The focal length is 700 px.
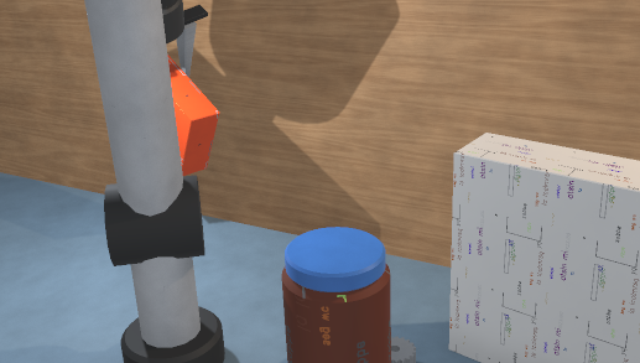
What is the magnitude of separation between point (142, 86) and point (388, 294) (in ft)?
0.75

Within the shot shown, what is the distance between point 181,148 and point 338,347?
0.36 meters

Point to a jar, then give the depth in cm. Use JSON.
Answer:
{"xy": [338, 328], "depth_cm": 49.6}

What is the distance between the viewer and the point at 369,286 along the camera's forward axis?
49.7 cm

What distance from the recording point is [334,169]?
3.299 ft

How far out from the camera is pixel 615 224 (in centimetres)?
49.4

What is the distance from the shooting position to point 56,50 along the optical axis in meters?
1.18

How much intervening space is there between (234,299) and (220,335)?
108 millimetres

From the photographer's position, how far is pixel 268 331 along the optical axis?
662 millimetres

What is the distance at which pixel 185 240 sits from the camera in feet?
1.78

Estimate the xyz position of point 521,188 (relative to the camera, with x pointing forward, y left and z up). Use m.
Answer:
(0.529, -0.149, -0.005)

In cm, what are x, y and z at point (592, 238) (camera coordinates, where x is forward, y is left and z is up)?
(50.8, -19.2, -4.0)

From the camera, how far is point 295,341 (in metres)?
0.52

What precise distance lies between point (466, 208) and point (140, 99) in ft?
0.88

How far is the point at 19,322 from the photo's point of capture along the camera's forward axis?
0.69 metres
